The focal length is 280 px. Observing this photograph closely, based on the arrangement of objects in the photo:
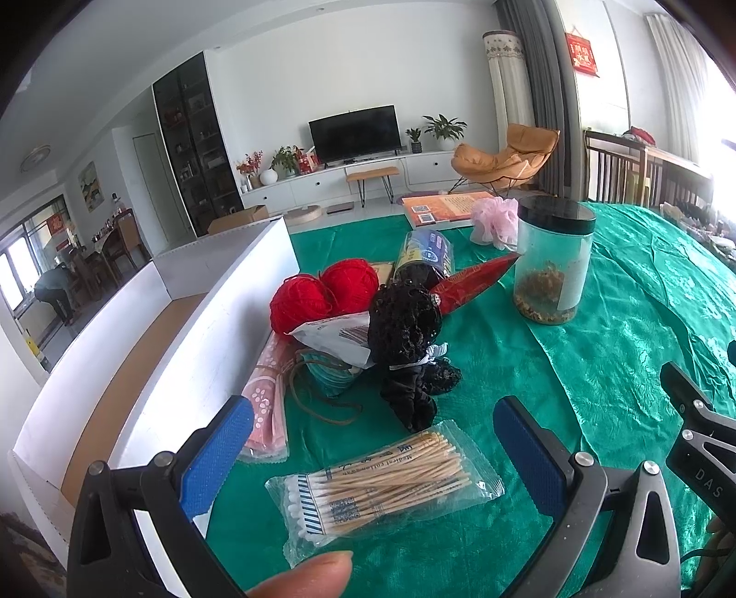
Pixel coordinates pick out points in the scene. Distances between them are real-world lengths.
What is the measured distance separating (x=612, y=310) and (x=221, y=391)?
400 millimetres

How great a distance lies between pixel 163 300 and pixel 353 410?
18.69 inches

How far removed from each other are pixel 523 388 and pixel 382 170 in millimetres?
2408

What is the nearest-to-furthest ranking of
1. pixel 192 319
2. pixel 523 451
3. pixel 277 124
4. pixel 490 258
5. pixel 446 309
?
1. pixel 523 451
2. pixel 192 319
3. pixel 446 309
4. pixel 490 258
5. pixel 277 124

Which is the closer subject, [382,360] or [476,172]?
[382,360]

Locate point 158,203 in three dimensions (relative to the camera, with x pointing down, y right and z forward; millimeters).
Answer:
(-1573, -3001, 2902)

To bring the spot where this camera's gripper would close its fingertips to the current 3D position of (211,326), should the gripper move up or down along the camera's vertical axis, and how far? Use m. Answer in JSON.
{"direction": "up", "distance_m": 0.025}

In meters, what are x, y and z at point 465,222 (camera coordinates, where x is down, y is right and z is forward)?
(-0.162, 0.161, 0.455)

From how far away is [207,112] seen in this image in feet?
6.309

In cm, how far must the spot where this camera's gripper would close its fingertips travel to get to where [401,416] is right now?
6.8

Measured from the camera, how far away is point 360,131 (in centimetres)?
220.6

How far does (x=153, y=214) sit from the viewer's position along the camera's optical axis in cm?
286.5

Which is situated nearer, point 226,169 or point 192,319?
point 192,319

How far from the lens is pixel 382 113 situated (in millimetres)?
2088

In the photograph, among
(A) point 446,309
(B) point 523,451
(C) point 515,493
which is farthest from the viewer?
(A) point 446,309

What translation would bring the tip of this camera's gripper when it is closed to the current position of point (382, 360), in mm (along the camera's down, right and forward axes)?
(-6, 7, 49)

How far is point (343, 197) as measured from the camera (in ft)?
8.066

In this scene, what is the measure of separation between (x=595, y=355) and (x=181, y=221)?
443.4cm

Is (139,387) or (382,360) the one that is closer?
(382,360)

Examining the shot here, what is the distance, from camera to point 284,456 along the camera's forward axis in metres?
0.182

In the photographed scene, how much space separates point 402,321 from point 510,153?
1.964m

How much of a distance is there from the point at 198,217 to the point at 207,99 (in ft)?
4.483

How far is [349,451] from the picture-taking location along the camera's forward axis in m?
0.185

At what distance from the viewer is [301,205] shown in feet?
8.288

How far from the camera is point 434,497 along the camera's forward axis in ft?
0.450

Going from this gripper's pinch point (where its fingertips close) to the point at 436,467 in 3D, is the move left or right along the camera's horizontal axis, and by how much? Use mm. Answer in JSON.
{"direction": "right", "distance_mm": 40}

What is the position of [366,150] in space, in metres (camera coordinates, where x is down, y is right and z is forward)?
(-1.535, -0.055, 2.311)
